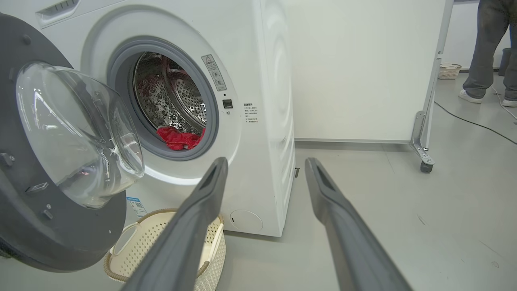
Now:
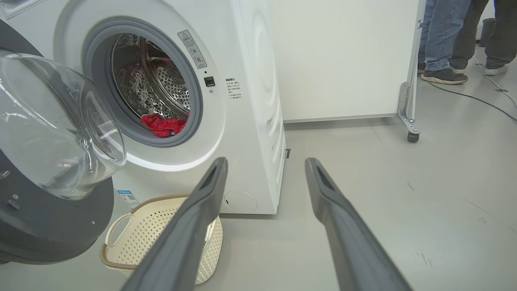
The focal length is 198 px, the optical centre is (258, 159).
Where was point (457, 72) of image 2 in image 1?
[474, 100]
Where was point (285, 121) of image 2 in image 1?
[296, 139]
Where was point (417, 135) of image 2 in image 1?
[430, 165]
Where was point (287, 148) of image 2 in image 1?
[296, 167]
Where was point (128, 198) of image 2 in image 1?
[136, 205]
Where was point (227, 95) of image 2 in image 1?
[243, 119]
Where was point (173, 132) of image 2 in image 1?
[186, 146]
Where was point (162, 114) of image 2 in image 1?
[177, 126]
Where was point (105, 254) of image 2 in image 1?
[109, 263]
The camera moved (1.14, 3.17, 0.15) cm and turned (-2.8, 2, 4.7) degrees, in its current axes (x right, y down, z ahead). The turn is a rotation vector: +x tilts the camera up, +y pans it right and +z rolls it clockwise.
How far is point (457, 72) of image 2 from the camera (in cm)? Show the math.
In image 1: (474, 100)
Lens distortion: too large to triangulate
Depth by eye ~ 139.2 cm
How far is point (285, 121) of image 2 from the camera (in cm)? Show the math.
In image 1: (296, 139)
Lens distortion: small
With the camera's turn undone = (296, 139) rotated by (2.8, -2, -4.7) degrees = (287, 127)
Shift in y = 127 - 121 = 6 px, too small to triangulate
Depth by eye ~ 108.6 cm
